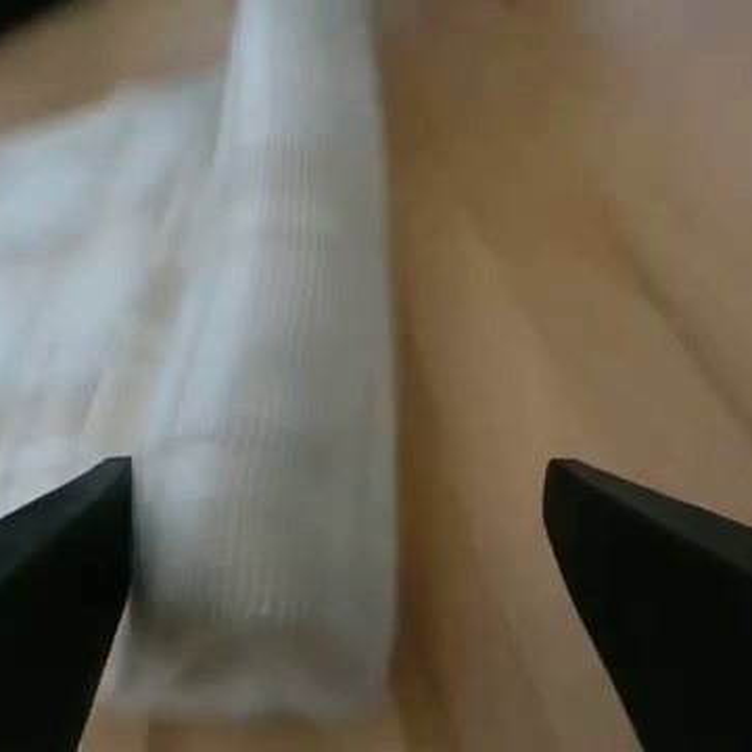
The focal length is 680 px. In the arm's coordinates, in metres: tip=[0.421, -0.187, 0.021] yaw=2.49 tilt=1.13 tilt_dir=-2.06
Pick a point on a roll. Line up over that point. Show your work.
Roll: pixel (272, 502)
Spot straight below the gripper: (392, 579)
Offset right in the picture: about -0.011 m
Offset up in the picture: about -0.002 m
Picture right, in the arm's axes = (cos(yaw), sin(yaw)) = (cos(2.49), sin(2.49)) = (-0.795, 0.606)
Picture up, in the arm's axes = (-sin(yaw), cos(yaw)) = (-0.606, -0.795)
Move = offset right * picture right + offset up * picture up = -0.011 * (-0.795, 0.606) + (-0.002) * (-0.606, -0.795) = (0.010, -0.005) m
Goal = tip + move = (0.421, -0.187) + (0.010, -0.005) = (0.431, -0.192) m
Distance to move = sqrt(0.010^2 + (-0.005)^2) = 0.011 m
Lined up before the move (within 0.02 m)? 0.011 < 0.02, so yes
